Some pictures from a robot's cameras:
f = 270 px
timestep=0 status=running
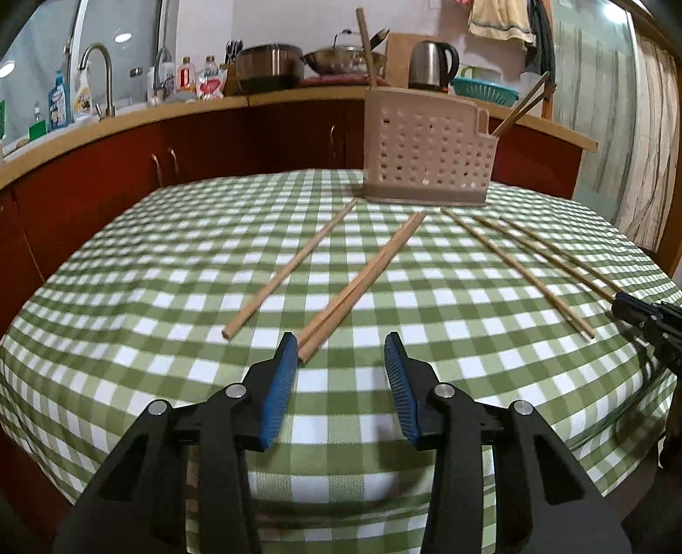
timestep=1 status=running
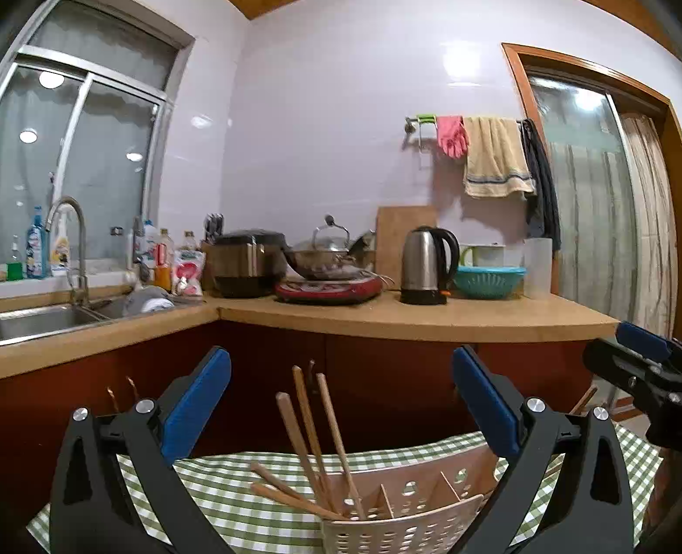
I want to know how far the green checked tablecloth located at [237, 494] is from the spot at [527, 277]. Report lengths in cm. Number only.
100
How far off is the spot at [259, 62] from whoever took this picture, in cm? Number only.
131
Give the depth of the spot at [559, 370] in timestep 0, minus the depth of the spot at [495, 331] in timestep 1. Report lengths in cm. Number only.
-38
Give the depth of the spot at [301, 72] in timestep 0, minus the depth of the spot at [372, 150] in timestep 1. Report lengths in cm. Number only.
-26
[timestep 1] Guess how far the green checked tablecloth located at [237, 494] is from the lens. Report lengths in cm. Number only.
27
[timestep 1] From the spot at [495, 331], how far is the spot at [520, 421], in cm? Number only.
52
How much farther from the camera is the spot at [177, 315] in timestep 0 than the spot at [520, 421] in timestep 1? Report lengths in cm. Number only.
9
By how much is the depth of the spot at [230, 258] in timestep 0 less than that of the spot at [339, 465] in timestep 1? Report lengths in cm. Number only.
16
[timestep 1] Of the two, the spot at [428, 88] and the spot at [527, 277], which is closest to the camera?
spot at [527, 277]
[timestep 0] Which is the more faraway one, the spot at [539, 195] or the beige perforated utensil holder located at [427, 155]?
spot at [539, 195]
